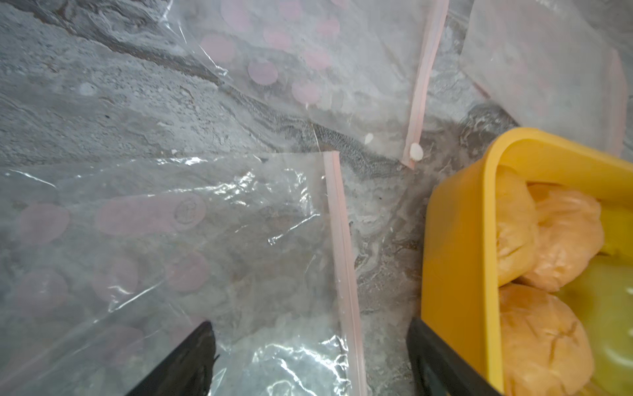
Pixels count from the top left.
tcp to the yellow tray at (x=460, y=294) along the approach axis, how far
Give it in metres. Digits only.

0.028

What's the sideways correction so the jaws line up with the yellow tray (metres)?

right by 0.085

